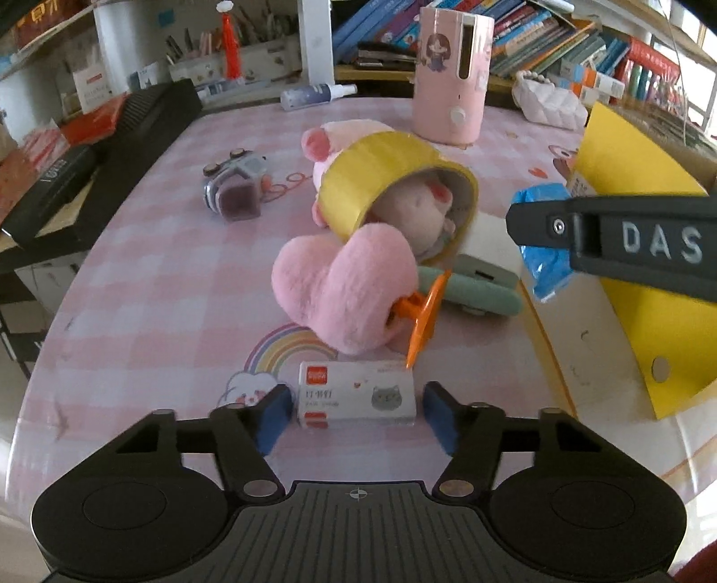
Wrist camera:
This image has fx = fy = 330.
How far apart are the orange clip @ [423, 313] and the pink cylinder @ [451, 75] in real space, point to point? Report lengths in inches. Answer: Close to 11.1 inches.
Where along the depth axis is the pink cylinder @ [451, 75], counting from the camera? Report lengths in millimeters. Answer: It's 275 millimeters away.
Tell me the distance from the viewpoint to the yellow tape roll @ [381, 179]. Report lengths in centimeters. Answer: Maybe 15.5 centimeters.
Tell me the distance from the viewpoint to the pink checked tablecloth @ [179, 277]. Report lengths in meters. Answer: Its depth is about 0.217 meters.
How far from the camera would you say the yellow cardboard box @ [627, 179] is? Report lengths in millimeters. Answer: It's roughly 167 millimeters from the lens.
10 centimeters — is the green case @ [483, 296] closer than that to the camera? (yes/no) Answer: No.
